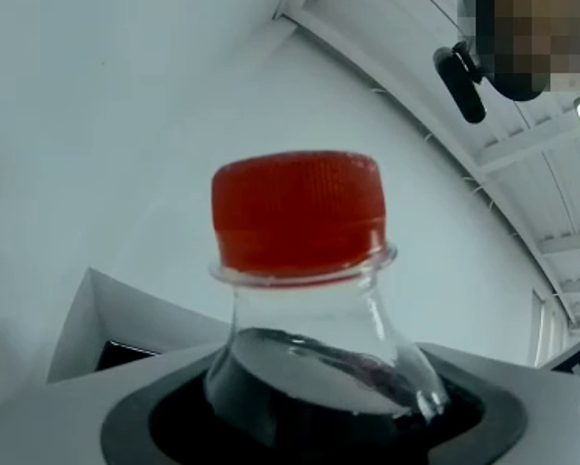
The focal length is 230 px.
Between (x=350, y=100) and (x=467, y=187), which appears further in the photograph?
(x=467, y=187)

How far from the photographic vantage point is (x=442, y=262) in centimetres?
139.8

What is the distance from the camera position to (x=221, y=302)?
859mm

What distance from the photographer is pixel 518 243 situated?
2064 mm

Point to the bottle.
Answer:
(317, 370)

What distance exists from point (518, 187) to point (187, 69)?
2.776 m

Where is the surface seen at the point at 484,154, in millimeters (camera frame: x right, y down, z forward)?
(1648, -665, 1553)

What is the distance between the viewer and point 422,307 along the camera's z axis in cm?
125.0

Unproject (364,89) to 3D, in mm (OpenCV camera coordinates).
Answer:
(508, -1009, 1431)

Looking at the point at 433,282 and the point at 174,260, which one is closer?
the point at 174,260

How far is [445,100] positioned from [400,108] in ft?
1.180

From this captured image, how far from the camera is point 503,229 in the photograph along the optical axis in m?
1.920

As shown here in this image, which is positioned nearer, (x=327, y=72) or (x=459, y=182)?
(x=327, y=72)

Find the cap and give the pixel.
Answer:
[296, 212]

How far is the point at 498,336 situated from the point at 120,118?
290.6cm

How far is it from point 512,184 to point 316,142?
6.789 ft

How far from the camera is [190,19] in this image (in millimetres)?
532

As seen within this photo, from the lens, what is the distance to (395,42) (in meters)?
1.206

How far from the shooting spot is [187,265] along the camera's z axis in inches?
32.75
